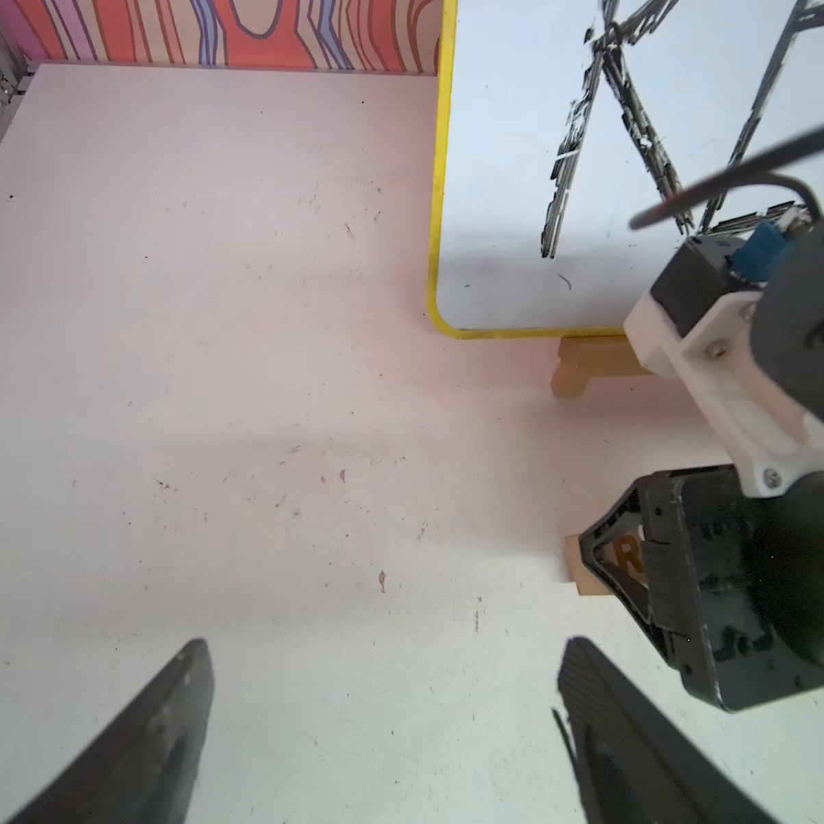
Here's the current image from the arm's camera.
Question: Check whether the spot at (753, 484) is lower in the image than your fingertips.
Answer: no

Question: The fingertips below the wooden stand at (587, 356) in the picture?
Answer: yes

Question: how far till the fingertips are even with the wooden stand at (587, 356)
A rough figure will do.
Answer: 19 centimetres

